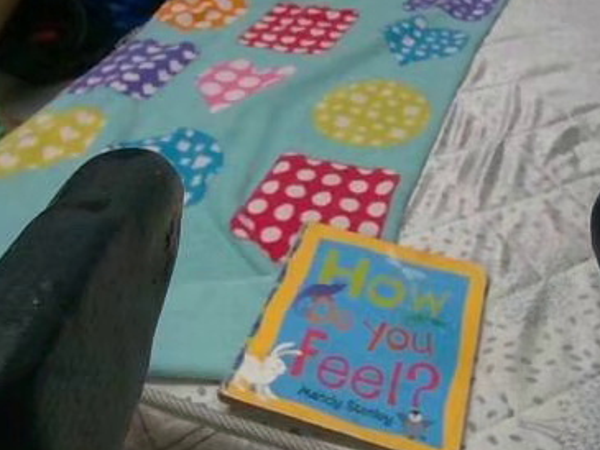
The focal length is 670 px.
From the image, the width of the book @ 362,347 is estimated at 17.4 cm.
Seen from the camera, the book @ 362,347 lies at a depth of 52.6 cm.
